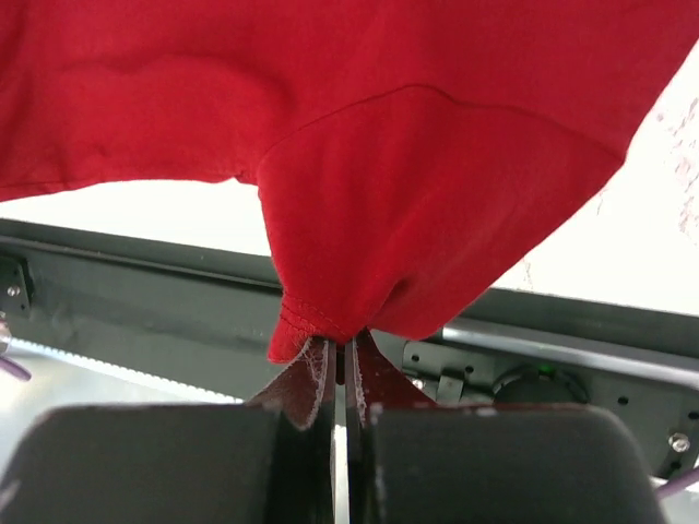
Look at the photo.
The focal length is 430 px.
1. Please determine whether the surface at (391, 372) is closer to the camera than the surface at (637, 484).
1. Yes
2. No
2.
2. Which is more close to camera, the surface at (74, 227) or the surface at (697, 231)?
1. the surface at (697, 231)
2. the surface at (74, 227)
1.
3. Is the surface at (83, 217) nearer to the camera than the surface at (356, 159), or the other way round?
1. the surface at (356, 159)
2. the surface at (83, 217)
1.
4. How far is the surface at (379, 33) from where the picture was taken?
1. 10.0 cm
2. 24.8 cm
3. 6.3 cm
4. 15.7 cm
2.
5. How far apart, point to point, are the surface at (391, 372) and the surface at (637, 484)?
1. 10.1 cm
2. 6.3 cm
3. 16.2 cm
4. 25.8 cm
2.
6. What's the as-the-crow-flies distance from the surface at (379, 33) to the surface at (83, 217)?
1. 33.2 cm
2. 48.2 cm
1.
